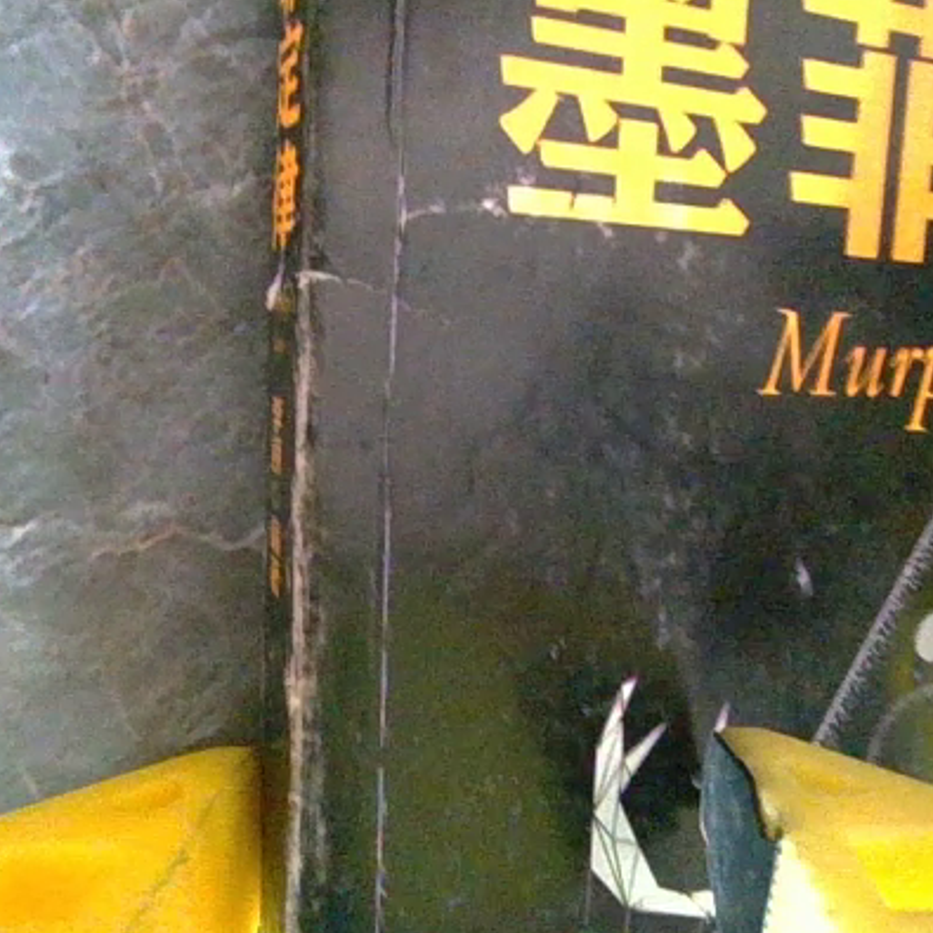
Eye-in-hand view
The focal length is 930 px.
Q1. Which ways, and how much each, should the gripper shift so its fingertips land on the antler-covered top book (inches)? Return JSON. Count right and down and forward as positive.
A1. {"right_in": 1.1, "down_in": -1.6, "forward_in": 0.8}

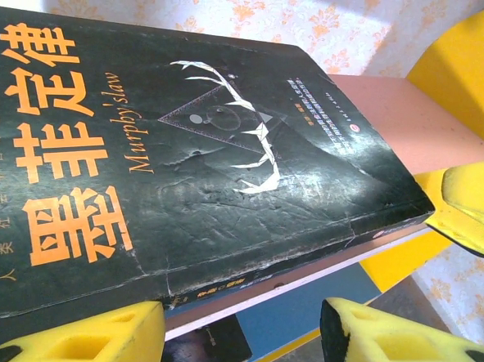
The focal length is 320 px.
Q2. Which ways, and how much each, should the gripper shift so its fingertips land on the antler-covered top book (inches)? Return JSON. Use signs: + is right and down and forward.
A2. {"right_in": -1.0, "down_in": -1.2, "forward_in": 1.7}

